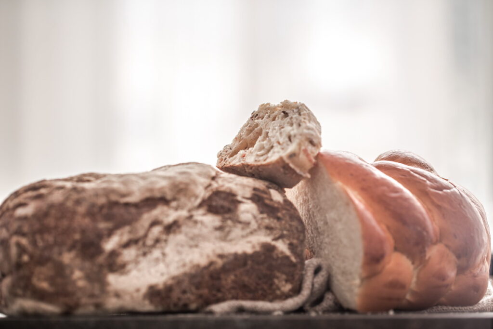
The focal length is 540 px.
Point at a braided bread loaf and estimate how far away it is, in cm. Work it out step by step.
Pixel: (393, 232)
Edges: (297, 185), (486, 280)
Apparent size = √((486 − 297)² + (280 − 185)²) = 212 px
True size ≈ 14.6 cm
Distance = focal length × true size / apparent size = 540 × 14.6 / 212 = 37.2 cm
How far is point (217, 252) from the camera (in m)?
0.351
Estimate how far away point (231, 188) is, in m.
0.374
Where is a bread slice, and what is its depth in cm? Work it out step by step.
Pixel: (274, 145)
Edges: (218, 167), (319, 125)
Apparent size = √((319 − 218)² + (167 − 125)²) = 109 px
True size ≈ 8.2 cm
Distance = focal length × true size / apparent size = 540 × 8.2 / 109 = 40.6 cm
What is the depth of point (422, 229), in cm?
36.0
